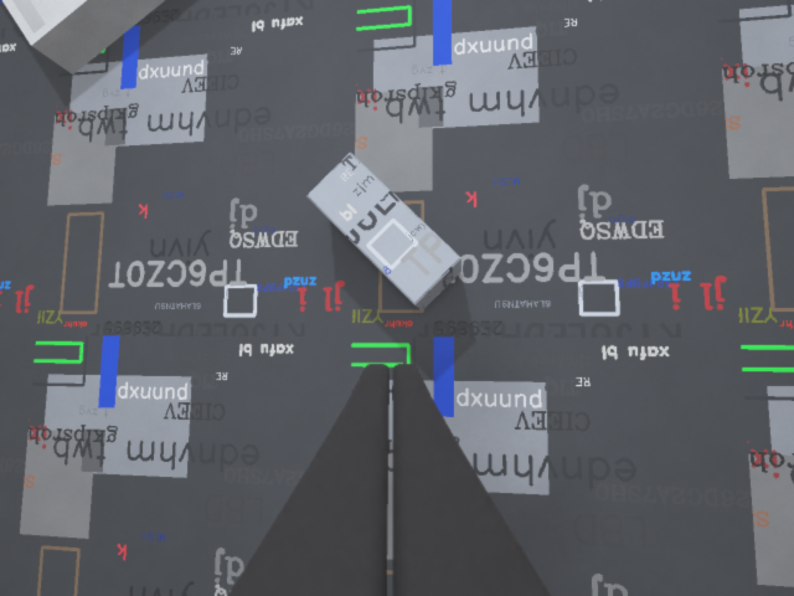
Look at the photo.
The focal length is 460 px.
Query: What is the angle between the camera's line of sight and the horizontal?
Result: ~80 degrees.
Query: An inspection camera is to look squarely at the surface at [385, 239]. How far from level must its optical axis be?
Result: ~90 degrees.
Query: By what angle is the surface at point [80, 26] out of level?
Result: ~90 degrees.
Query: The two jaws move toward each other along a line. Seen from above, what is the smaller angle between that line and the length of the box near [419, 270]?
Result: ~45 degrees.
